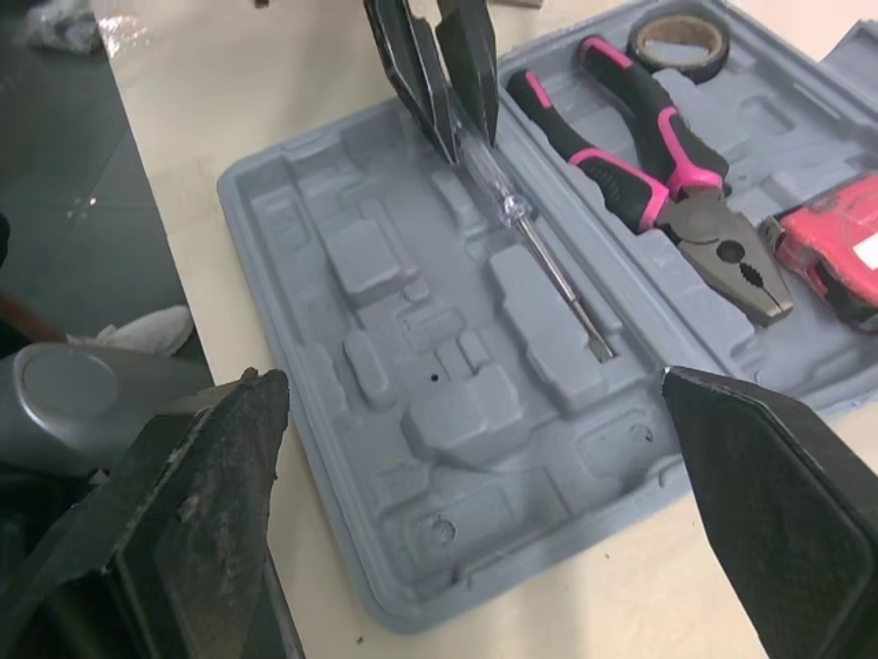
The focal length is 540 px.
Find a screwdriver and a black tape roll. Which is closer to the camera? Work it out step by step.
Screwdriver: at (516, 213), depth ≈ 21.4 cm
Black tape roll: at (687, 24), depth ≈ 25.7 cm
Comparison: 21.4 < 25.7
Answer: screwdriver
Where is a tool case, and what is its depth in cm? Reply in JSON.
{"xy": [476, 449], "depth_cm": 17.1}
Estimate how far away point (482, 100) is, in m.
0.211
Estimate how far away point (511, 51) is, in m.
0.253
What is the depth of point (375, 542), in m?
0.158
